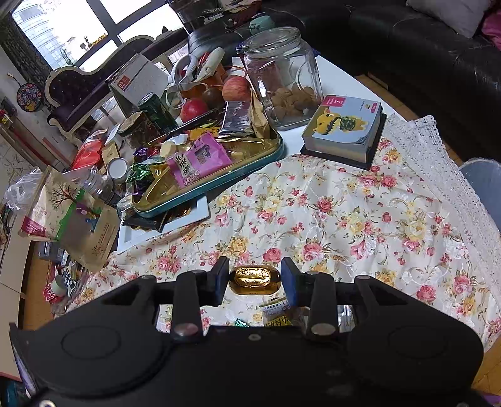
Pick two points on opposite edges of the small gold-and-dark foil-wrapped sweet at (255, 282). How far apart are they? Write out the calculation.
Real span: about 1.8 cm
Endpoints: (255, 265), (255, 295)
Apparent span = 295 - 265 = 30 px
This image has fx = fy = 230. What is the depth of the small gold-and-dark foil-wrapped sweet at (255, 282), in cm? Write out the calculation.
Depth = focal length * real span / apparent span = 230 * 1.8 / 30 = 13.8 cm
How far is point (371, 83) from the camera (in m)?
0.868
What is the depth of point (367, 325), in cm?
5.4
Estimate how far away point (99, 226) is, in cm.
41.4
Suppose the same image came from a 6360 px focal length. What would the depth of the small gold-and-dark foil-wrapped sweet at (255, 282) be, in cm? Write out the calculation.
Depth = focal length * real span / apparent span = 6360 * 1.8 / 30 = 381.6 cm
